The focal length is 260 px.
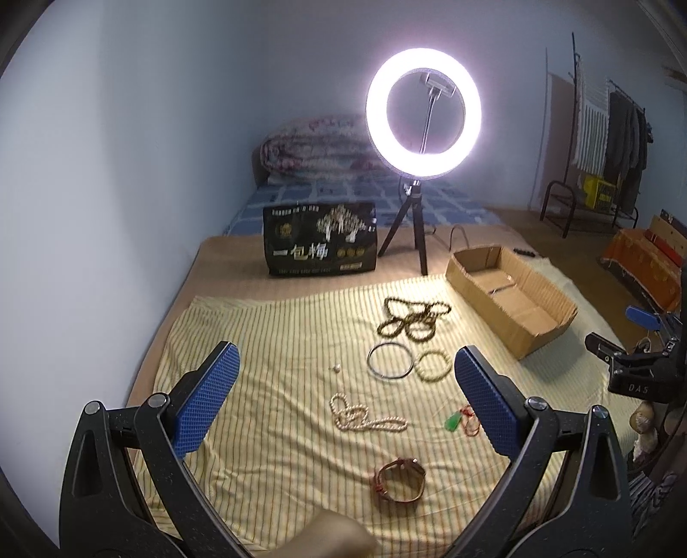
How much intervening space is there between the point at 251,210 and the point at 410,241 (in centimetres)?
61.4

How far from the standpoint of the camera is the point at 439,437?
0.27m

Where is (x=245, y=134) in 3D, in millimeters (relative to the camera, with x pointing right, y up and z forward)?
(-436, 602, 1002)

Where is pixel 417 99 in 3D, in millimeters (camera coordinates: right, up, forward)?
(137, 322, 408)

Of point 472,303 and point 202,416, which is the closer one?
point 202,416

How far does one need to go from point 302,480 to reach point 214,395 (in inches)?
9.52

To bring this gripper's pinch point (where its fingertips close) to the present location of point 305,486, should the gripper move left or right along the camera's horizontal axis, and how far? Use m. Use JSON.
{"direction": "left", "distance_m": 0.043}

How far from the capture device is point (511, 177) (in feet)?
5.84

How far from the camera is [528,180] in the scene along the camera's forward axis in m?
1.79

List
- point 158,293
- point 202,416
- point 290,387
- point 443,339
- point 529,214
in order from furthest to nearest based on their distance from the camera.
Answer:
1. point 529,214
2. point 158,293
3. point 443,339
4. point 290,387
5. point 202,416

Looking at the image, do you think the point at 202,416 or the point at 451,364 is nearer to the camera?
the point at 202,416

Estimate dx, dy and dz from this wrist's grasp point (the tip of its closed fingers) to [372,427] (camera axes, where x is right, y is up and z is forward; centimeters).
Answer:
(3.6, -16.2, 15.9)

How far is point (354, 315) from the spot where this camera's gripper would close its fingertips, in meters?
0.34

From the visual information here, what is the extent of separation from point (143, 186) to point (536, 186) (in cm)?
260.7

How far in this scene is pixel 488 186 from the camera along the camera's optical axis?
1832 millimetres

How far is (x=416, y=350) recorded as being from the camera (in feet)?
1.29

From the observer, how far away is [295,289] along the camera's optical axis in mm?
527

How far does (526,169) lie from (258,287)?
2.29 m

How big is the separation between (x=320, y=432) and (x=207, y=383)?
259 mm

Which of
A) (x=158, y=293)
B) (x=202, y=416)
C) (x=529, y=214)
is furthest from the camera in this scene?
(x=529, y=214)

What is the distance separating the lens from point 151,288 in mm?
418

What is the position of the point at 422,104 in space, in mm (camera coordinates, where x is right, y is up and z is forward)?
(150, 318, 418)

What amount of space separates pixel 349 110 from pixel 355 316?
1458mm

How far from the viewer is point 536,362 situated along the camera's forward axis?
1.121 feet

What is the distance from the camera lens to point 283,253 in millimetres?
533

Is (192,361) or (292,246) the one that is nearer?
(192,361)

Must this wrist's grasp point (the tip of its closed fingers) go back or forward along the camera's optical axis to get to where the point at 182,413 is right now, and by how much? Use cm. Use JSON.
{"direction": "back", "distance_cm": 6.8}
